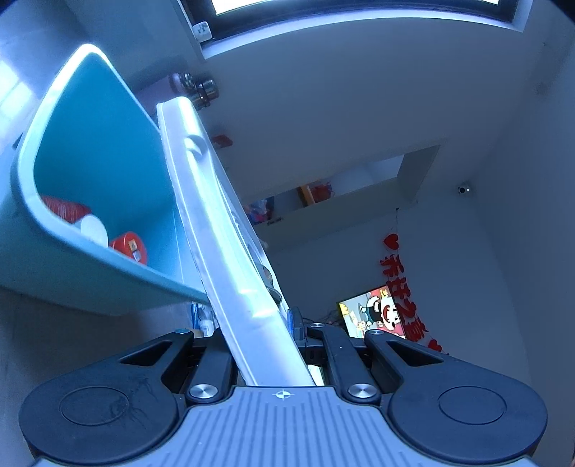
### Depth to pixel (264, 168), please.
42.0in.

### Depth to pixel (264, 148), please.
38.0in.

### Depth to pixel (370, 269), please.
85.8in.

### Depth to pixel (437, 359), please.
2.8in.

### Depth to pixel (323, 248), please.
88.8in.

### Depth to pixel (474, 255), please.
79.4in.

